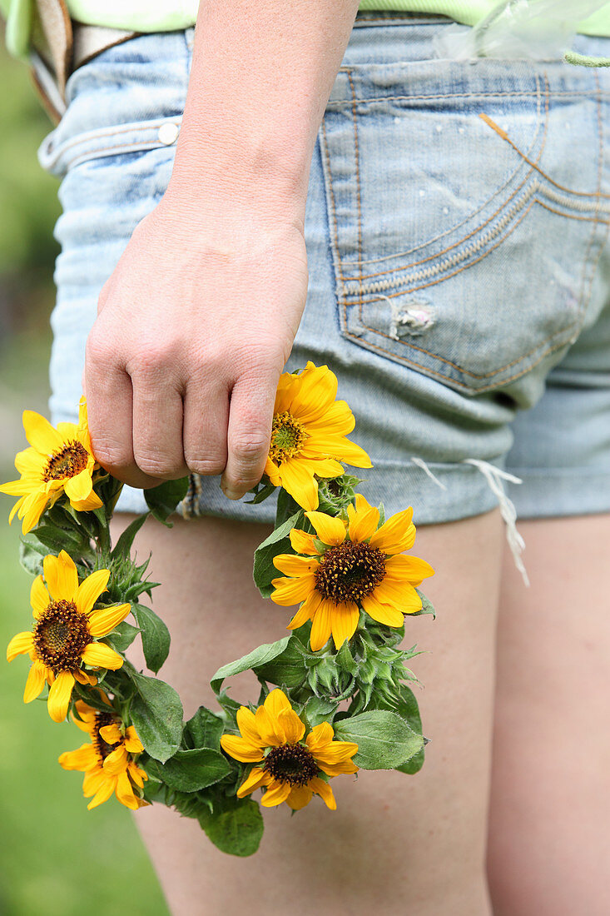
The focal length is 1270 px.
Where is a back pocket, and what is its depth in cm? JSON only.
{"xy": [460, 214], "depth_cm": 51.7}
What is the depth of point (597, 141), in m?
0.552
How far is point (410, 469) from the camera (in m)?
0.533
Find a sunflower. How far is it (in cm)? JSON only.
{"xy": [65, 633], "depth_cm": 47.3}
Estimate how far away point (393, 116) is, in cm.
51.2
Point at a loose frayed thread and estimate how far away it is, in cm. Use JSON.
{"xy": [502, 500], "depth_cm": 56.7}
